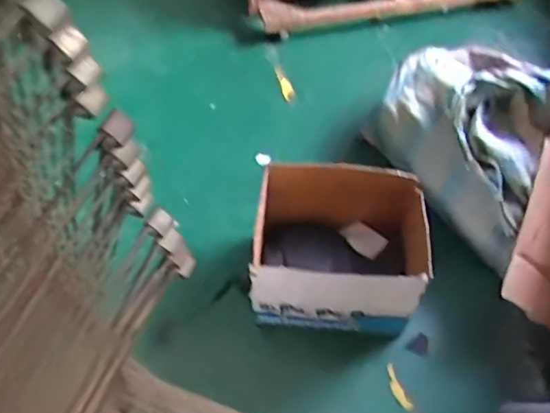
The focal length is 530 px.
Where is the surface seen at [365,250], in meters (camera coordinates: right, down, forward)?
(0.288, 0.141, 1.690)

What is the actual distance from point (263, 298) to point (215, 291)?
247 mm

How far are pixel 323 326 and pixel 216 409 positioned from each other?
43.5 centimetres

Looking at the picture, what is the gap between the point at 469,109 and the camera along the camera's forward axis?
1.652m

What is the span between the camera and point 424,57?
1.935 metres

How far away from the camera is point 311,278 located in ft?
4.381

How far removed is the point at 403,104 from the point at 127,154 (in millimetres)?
1492

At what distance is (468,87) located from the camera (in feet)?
5.451

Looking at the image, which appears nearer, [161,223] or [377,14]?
[161,223]

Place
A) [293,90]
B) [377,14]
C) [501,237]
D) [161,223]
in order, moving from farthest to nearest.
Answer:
[377,14], [293,90], [501,237], [161,223]

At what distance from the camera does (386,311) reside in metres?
1.422

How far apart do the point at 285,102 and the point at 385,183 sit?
0.904 metres

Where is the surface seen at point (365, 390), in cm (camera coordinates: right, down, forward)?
(24.8, 50.3, 145.1)

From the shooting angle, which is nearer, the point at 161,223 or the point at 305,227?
the point at 161,223

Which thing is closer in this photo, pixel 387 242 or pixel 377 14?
pixel 387 242

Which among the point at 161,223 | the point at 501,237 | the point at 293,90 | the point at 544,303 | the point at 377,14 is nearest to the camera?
the point at 161,223

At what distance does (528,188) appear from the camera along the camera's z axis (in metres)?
1.510

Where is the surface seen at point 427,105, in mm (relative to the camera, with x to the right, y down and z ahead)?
(500, -332, 1749)

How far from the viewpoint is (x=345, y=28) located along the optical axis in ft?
8.216

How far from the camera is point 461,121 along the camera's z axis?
1.689 metres

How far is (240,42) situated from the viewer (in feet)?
8.183

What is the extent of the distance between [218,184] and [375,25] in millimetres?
1284

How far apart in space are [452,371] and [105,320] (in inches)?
45.20
